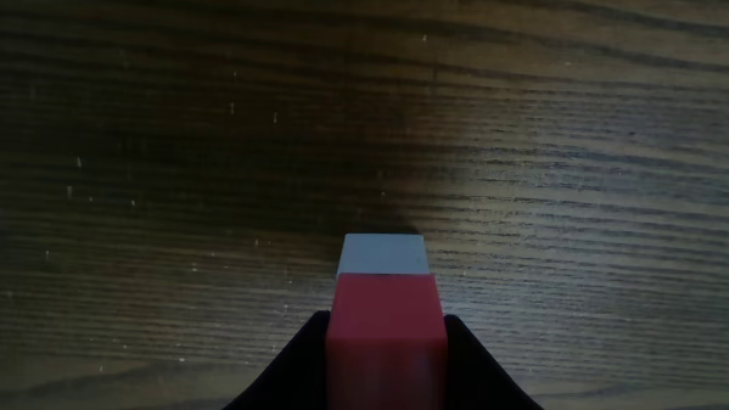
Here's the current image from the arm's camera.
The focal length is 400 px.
Measured sideways from the fingers, the position of the red cube near [386, 303] is 0.1 centimetres right.
